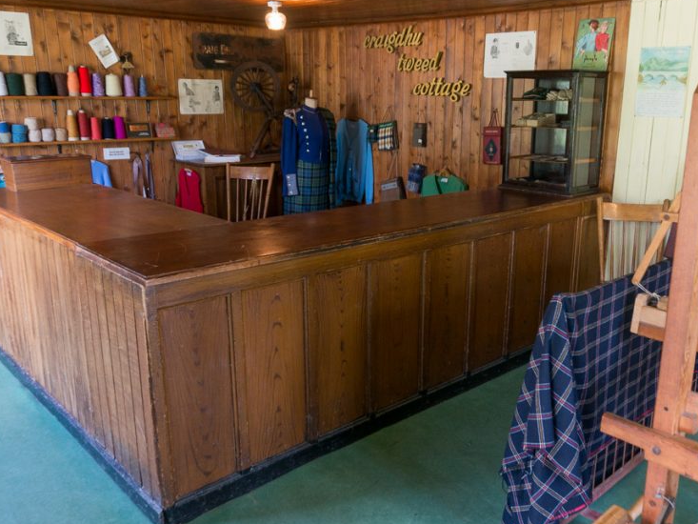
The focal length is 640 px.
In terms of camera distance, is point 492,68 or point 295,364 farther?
point 492,68

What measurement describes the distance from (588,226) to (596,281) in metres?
0.40

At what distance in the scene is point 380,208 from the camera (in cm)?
350

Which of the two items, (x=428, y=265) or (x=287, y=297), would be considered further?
(x=428, y=265)

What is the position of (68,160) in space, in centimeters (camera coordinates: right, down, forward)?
(-182, -66, 432)

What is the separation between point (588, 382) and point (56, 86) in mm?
4853

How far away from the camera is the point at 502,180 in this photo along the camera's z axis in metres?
4.46

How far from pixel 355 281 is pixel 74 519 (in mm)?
1414

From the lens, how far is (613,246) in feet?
13.6

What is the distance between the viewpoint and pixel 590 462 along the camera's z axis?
88.7 inches

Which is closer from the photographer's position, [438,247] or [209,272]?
[209,272]

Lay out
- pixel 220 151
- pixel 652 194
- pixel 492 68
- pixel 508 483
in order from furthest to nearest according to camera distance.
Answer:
1. pixel 220 151
2. pixel 492 68
3. pixel 652 194
4. pixel 508 483

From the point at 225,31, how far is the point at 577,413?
5.32m

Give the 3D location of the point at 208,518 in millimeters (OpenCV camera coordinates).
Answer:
(-532, 978, 2474)

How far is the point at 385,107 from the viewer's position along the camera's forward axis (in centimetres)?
572

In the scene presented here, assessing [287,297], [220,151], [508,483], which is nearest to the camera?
[508,483]

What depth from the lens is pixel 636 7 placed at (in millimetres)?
3782

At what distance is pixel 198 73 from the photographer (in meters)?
6.10

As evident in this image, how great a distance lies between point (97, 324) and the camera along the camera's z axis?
262 cm

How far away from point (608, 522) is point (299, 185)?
4.95m

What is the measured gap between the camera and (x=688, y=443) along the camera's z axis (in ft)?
3.64

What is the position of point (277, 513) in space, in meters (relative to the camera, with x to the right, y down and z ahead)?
(-0.27, 0.97, 2.48)

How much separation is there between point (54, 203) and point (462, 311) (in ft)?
7.56
